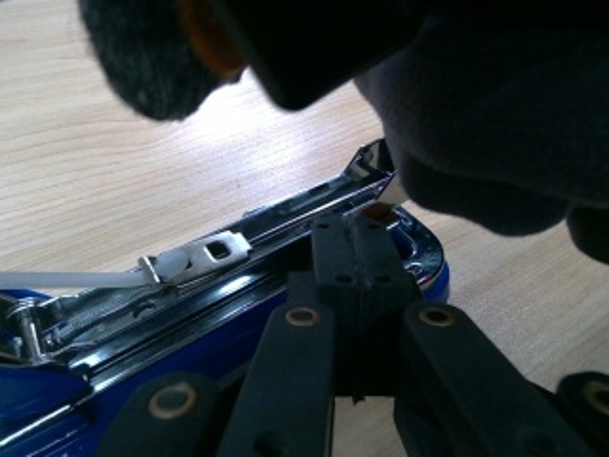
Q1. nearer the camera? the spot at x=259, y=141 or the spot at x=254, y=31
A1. spot at x=254, y=31

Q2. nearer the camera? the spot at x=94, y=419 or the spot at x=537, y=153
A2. spot at x=537, y=153

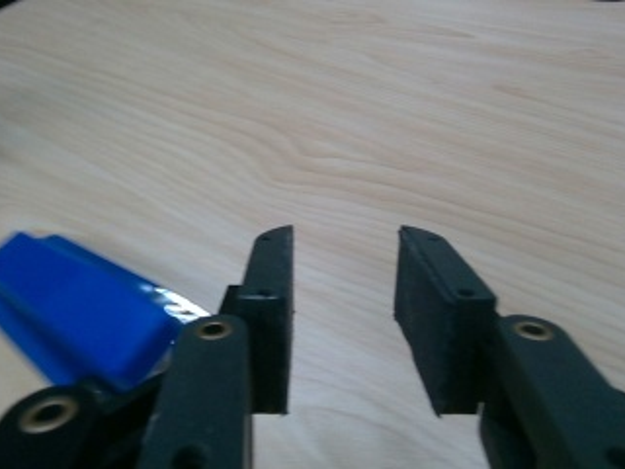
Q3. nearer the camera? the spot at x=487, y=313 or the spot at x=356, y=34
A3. spot at x=487, y=313

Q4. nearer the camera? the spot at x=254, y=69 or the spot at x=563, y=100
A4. spot at x=563, y=100

